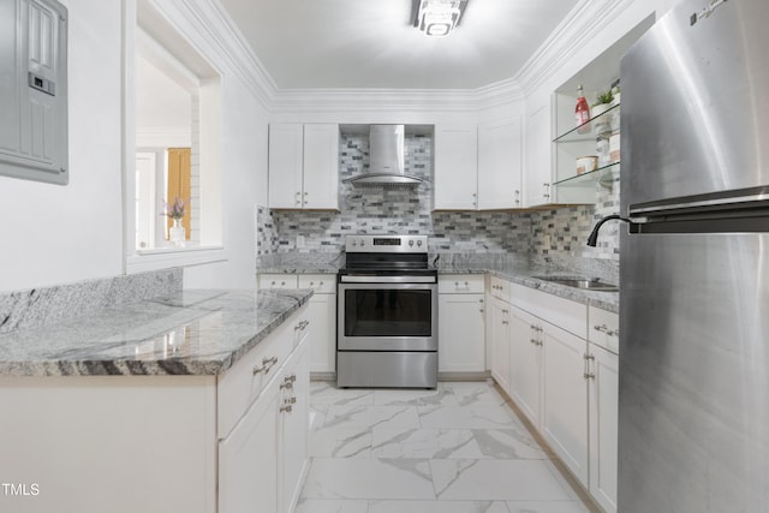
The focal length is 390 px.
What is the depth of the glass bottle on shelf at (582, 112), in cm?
236.5
